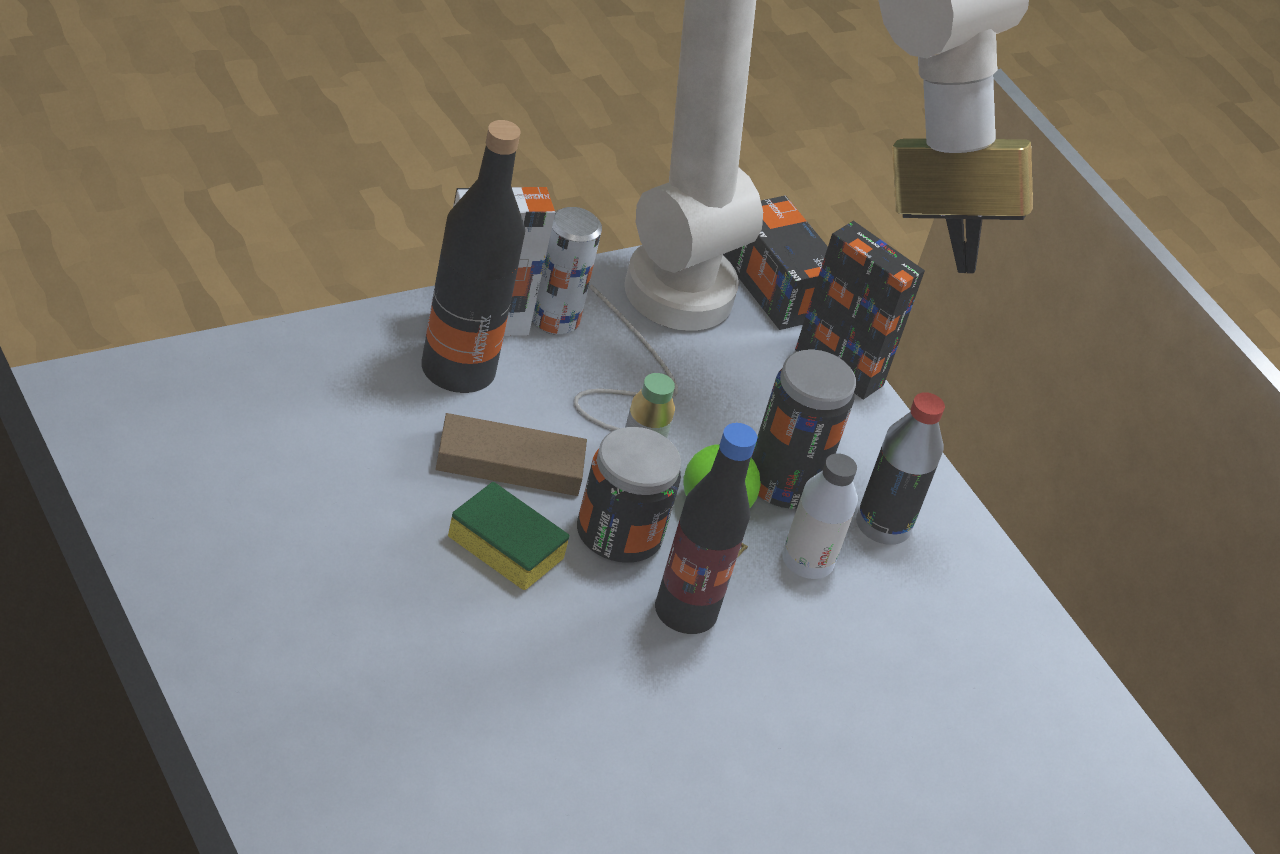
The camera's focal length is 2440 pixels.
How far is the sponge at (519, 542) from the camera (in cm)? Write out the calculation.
Actual size ≈ 10.2 cm
Edges: (464, 503), (552, 566)
Apparent size = √((552 - 464)² + (566 - 503)²) = 108 px
Distance from the camera = focal length · actual size / apparent size = 2440 · 10.2 / 108 = 230.4 cm
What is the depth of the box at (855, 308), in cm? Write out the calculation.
Actual size ≈ 10.2 cm
Edges: (813, 294), (904, 326)
Apparent size = √((904 - 813)² + (326 - 294)²) = 96 px
Distance from the camera = focal length · actual size / apparent size = 2440 · 10.2 / 96 = 259.2 cm
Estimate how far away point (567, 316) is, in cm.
249.4
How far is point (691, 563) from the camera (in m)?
2.19
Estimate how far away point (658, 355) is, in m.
2.52
